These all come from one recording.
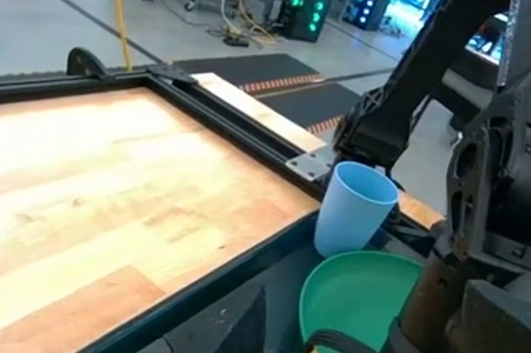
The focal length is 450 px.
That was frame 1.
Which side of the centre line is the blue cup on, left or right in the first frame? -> right
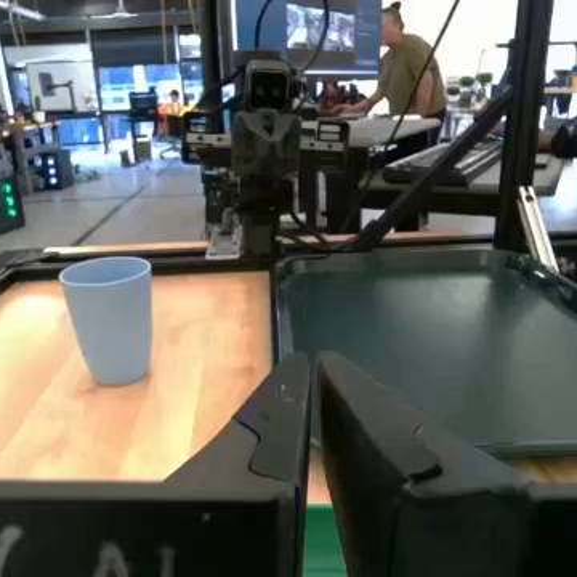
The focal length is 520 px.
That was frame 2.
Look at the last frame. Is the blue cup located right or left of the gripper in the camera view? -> left
